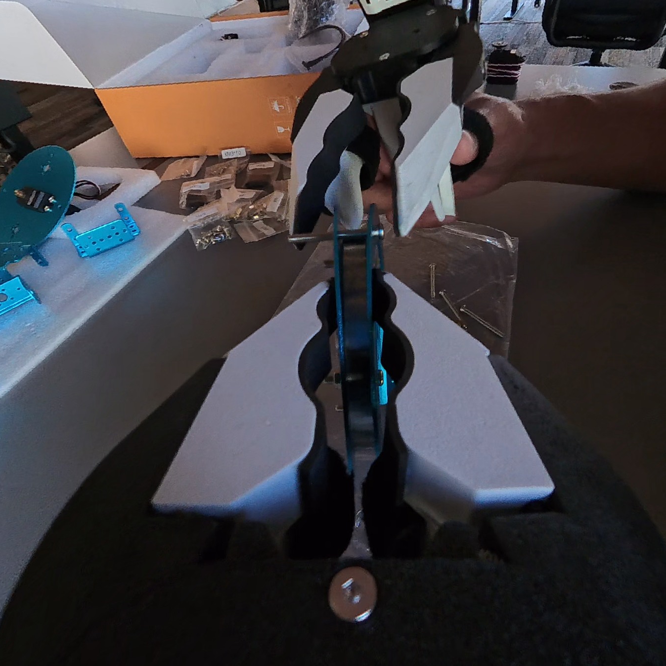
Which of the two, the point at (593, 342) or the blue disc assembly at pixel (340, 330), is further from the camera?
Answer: The point at (593, 342).
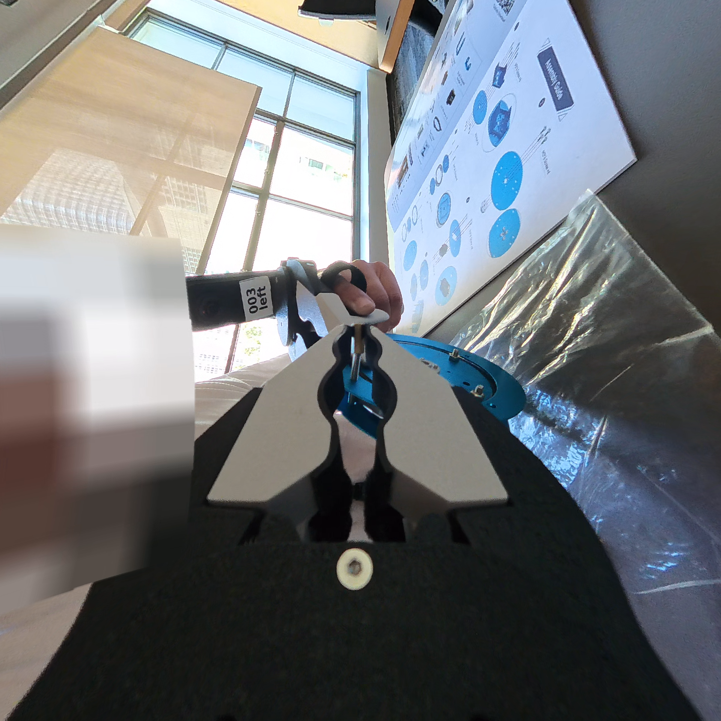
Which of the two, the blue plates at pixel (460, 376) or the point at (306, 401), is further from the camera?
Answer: The blue plates at pixel (460, 376).
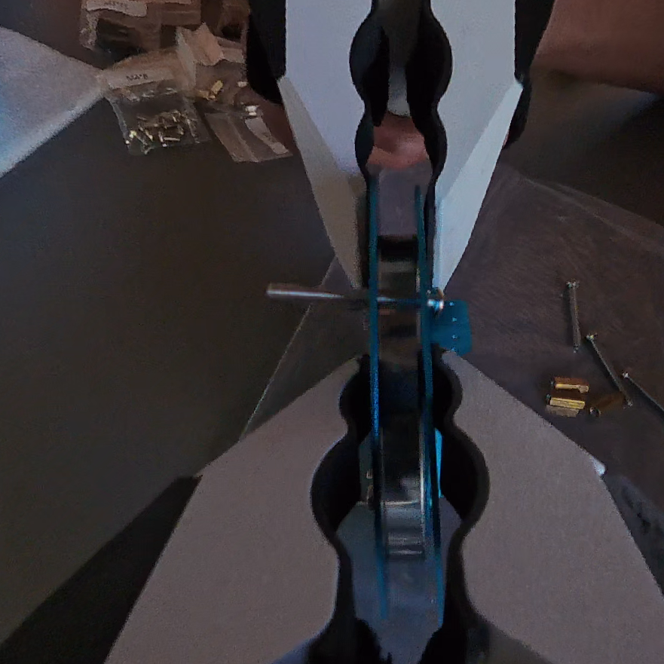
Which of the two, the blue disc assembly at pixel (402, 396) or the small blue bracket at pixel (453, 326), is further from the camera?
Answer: The small blue bracket.
